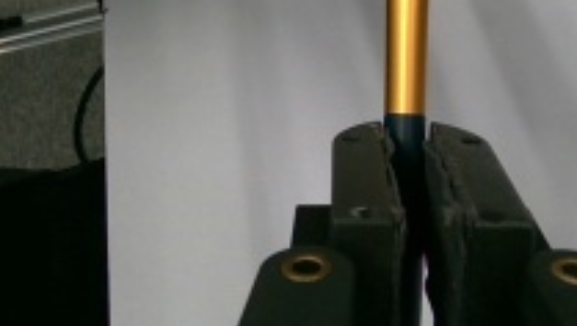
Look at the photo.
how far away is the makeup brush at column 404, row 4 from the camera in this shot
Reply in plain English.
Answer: The makeup brush at column 404, row 4 sits 8.5 cm from the camera.
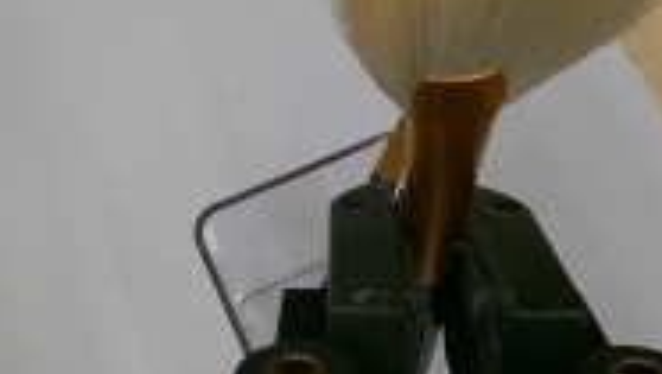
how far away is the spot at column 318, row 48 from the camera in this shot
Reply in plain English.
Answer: The spot at column 318, row 48 sits 32.4 cm from the camera.
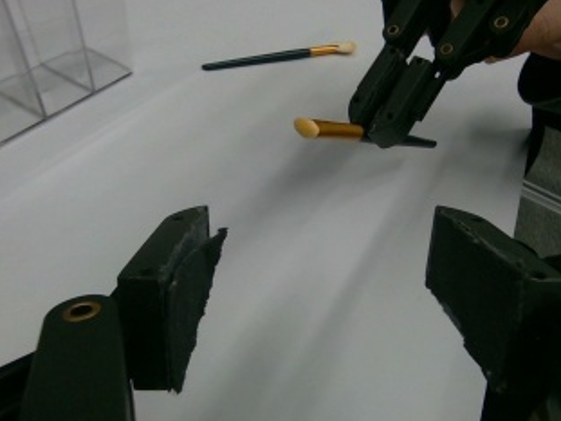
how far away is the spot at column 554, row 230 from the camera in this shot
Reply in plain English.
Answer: The spot at column 554, row 230 sits 119.5 cm from the camera.
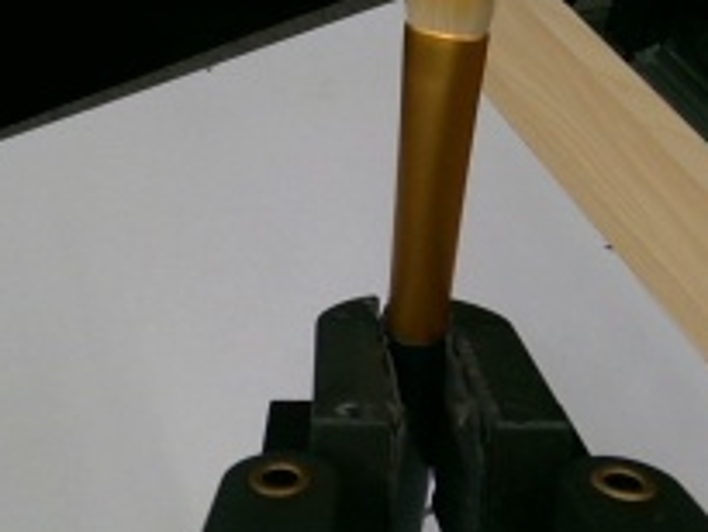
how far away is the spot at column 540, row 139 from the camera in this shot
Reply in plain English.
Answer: The spot at column 540, row 139 sits 41.5 cm from the camera.
